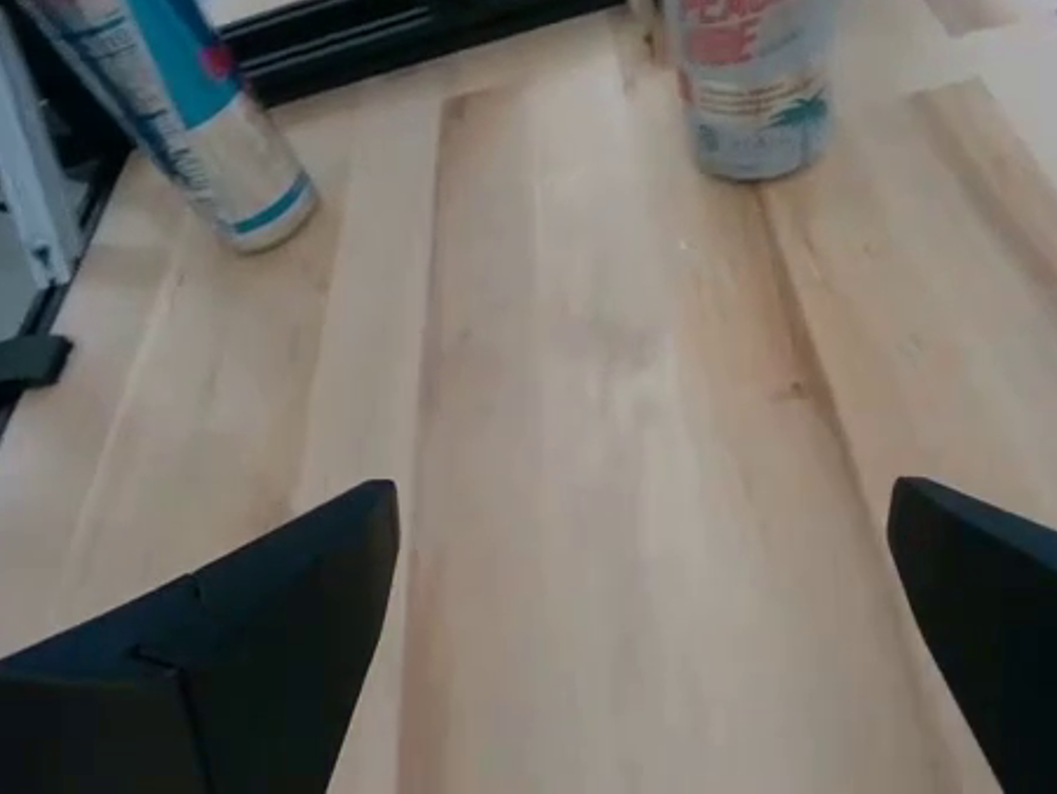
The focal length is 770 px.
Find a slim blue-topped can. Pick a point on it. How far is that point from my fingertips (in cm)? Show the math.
Where the fingertips would meet: pixel (653, 505), depth ≈ 10.9 cm
Slim blue-topped can: pixel (109, 3), depth ≈ 26.4 cm
Forward = object depth - fingertip depth = 26.4 - 10.9 = 15.5 cm
Right of the fingertips ≈ -17.4 cm
Down from the fingertips ≈ -14.8 cm
Straight-line distance = √(forward² + right² + down²) = √(15.5² + (-17.4)² + (-14.8)²) = 27.6 cm
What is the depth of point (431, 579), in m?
0.23
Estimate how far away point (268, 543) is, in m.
0.08
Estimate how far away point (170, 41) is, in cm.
28.1
